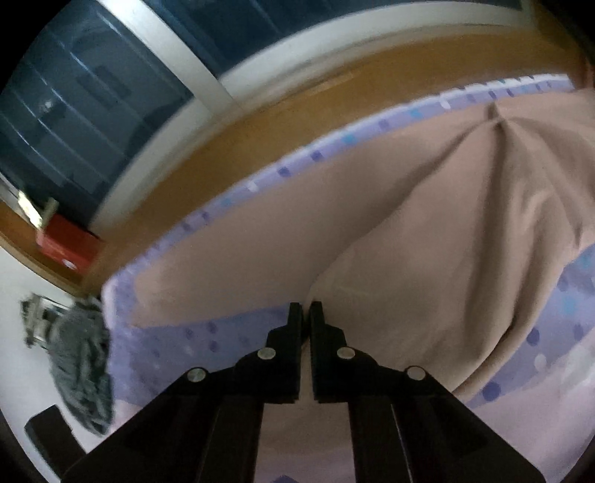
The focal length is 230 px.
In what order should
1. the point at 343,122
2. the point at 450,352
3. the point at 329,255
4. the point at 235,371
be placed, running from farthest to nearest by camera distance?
1. the point at 343,122
2. the point at 329,255
3. the point at 450,352
4. the point at 235,371

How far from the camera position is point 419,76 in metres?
0.18

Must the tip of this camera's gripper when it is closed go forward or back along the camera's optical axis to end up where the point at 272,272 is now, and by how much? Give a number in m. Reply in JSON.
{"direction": "forward", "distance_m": 0.056}

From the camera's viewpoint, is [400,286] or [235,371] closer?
[235,371]

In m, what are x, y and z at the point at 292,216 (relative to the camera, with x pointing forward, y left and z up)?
(0.201, 0.007, 0.030)

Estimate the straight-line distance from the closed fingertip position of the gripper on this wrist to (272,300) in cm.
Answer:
5.0

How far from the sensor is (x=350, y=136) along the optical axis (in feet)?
0.69

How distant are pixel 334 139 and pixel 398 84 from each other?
4.28 inches

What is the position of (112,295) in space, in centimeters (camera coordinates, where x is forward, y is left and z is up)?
(36.9, 41.2, -9.8)

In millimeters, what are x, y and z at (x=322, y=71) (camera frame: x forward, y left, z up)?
(211, -26, 214)

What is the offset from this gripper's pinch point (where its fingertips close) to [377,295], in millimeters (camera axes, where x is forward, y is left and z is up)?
(5, -46, 9)

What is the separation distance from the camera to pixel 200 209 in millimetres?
290

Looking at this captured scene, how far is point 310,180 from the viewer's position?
21.1 cm

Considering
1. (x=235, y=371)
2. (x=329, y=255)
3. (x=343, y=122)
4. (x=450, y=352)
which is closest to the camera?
(x=235, y=371)

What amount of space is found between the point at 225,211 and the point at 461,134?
0.26 meters

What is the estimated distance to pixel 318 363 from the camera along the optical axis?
0.249 ft

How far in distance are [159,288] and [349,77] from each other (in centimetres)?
35.3

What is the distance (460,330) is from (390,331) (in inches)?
1.79

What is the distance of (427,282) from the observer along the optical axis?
0.13 metres

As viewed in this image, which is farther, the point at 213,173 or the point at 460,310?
the point at 213,173

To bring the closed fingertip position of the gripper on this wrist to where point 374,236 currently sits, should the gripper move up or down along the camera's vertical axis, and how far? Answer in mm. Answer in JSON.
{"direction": "up", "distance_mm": 46}

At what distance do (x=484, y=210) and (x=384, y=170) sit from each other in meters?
0.09

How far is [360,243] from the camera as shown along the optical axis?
0.482 ft

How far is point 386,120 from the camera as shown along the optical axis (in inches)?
7.76

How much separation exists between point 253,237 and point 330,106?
0.552ft

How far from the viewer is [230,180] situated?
0.901 feet
